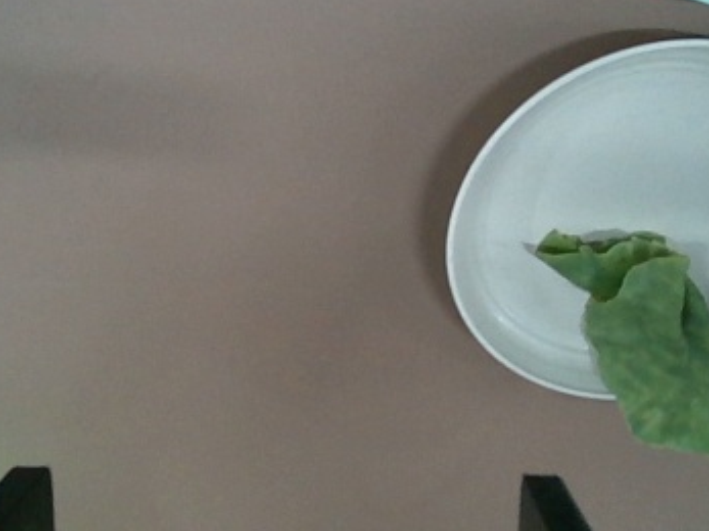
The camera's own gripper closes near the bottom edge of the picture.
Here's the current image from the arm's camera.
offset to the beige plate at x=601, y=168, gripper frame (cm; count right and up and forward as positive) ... (13.8, 6.4, 22.6)
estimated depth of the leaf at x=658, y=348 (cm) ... 40.0
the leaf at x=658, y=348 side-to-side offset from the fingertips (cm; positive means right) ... 17.3
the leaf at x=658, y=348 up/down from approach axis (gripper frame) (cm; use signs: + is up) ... -2.7
